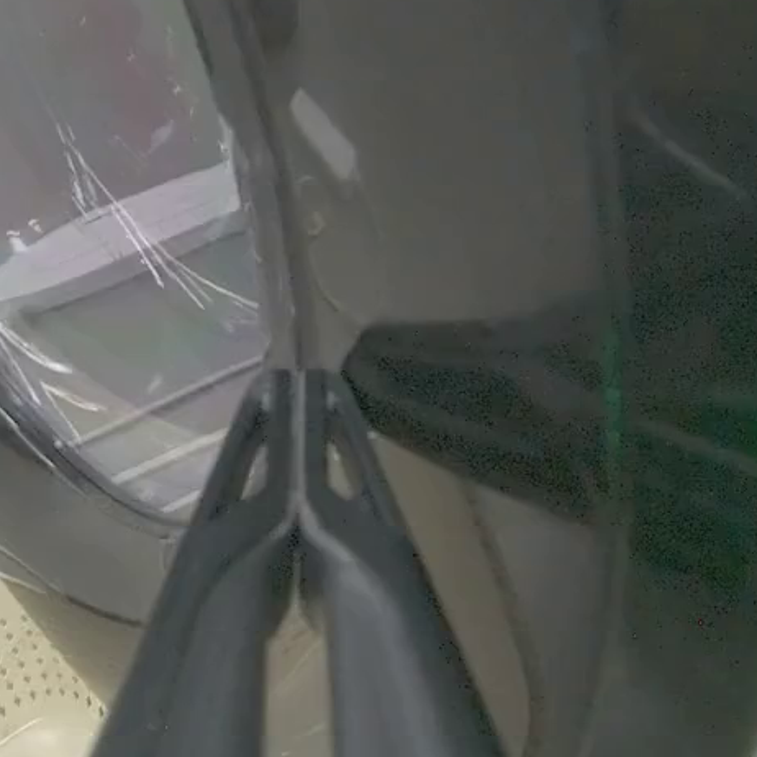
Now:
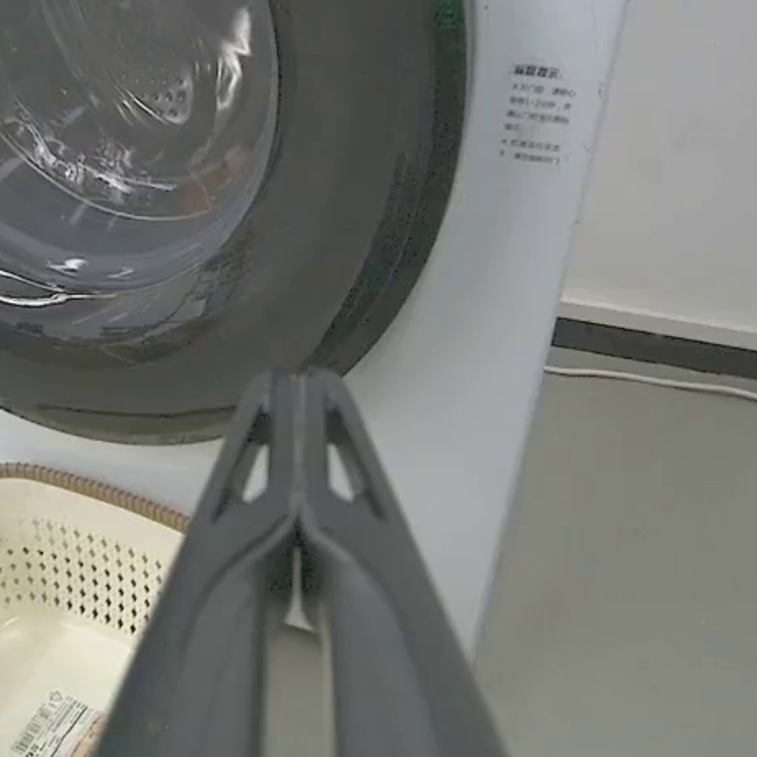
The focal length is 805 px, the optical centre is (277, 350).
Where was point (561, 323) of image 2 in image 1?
out of view
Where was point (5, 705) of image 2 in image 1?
out of view
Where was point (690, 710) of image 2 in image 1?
out of view
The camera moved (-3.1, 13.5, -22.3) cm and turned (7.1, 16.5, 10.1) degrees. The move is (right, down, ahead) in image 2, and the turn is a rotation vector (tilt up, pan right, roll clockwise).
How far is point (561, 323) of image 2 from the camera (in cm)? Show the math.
In image 1: out of view, so can't triangulate
Depth by eye: about 103.1 cm
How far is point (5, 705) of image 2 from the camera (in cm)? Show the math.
In image 1: out of view, so can't triangulate
Depth by eye: about 64.2 cm
